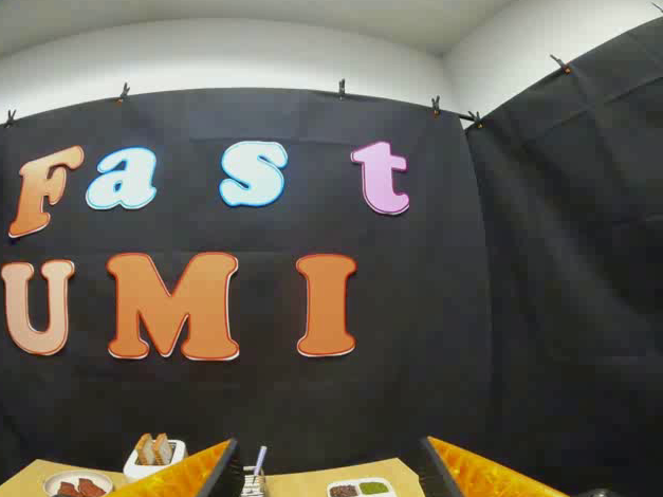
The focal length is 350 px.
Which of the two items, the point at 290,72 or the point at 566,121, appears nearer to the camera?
the point at 566,121

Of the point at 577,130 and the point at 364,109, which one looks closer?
the point at 577,130

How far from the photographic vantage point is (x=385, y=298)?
0.922 meters

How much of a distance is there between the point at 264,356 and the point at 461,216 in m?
0.782

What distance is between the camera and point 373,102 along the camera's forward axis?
3.804ft

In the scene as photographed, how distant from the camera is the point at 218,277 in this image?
832 millimetres

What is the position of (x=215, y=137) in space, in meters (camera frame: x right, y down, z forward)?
(-0.346, -0.395, 0.967)

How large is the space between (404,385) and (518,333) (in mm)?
397

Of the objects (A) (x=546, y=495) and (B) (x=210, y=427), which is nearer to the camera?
(A) (x=546, y=495)

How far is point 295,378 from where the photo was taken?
804 millimetres

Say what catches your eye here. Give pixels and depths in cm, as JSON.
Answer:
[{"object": "black cloth wall", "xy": [600, 310], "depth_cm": 68.2}, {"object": "metal holder", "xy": [254, 490], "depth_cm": 54.5}, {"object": "small tray", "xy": [363, 496], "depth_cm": 55.7}]

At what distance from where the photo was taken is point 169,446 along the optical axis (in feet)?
1.886

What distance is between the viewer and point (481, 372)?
0.915 meters

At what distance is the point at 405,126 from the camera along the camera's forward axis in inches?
45.30

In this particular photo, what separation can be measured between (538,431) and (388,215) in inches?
33.76

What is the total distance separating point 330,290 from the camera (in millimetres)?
889

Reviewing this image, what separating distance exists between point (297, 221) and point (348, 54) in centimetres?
110.0

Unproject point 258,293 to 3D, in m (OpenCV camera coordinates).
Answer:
(-0.182, 0.125, 0.845)
